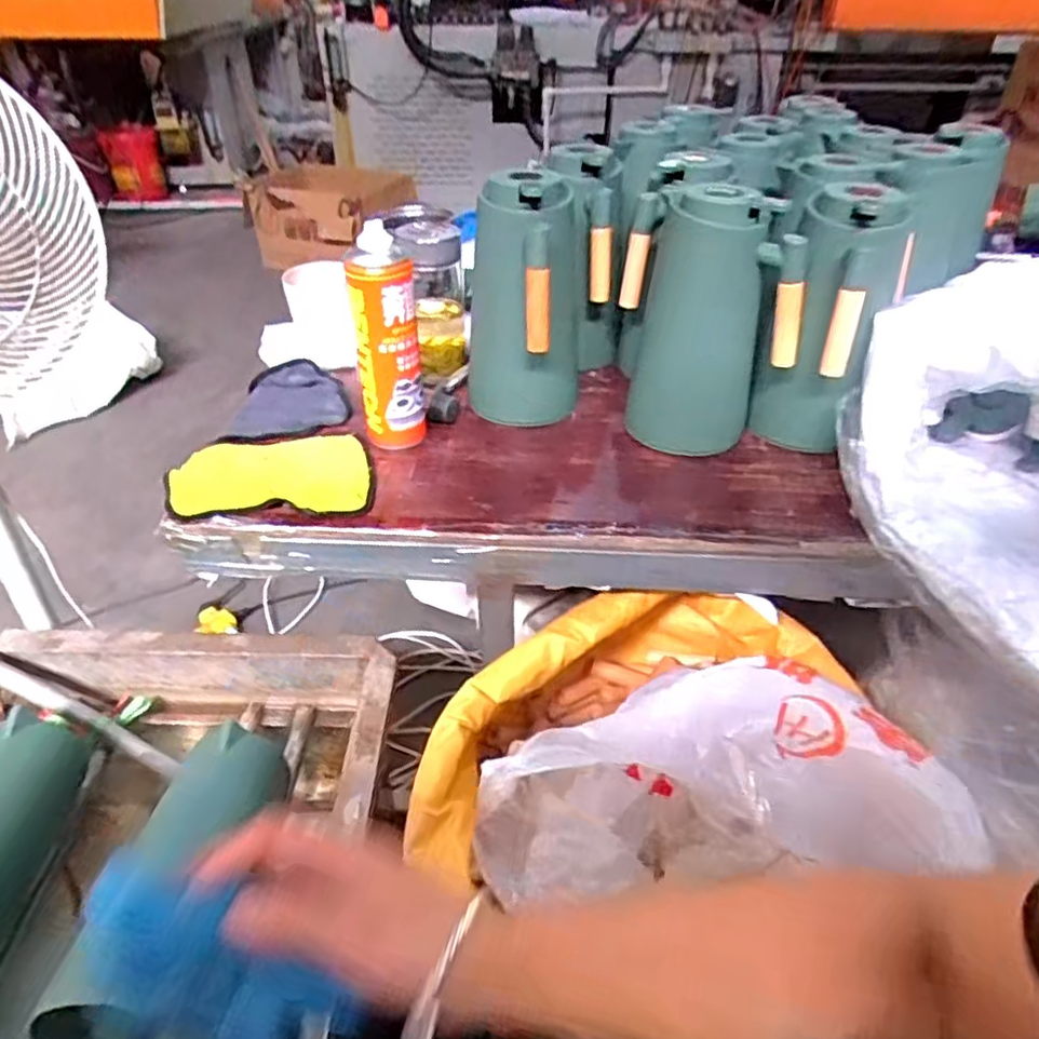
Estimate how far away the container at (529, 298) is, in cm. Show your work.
Endpoints: (522, 169), (522, 427)
Actual size ≈ 28.5 cm
Size in pixels = 427 - 169 = 258 px
Focal length ≈ 710 px
Depth = focal length * actual size / size in pixels = 710 * 28.5 / 258 = 78.4 cm
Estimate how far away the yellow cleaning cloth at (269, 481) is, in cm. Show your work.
Endpoints: (165, 479), (374, 473)
Actual size ≈ 21.8 cm
Size in pixels = sqrt((374 - 165)^2 + (479 - 473)^2) = 209 px
Depth = focal length * actual size / size in pixels = 710 * 21.8 / 209 = 74.1 cm
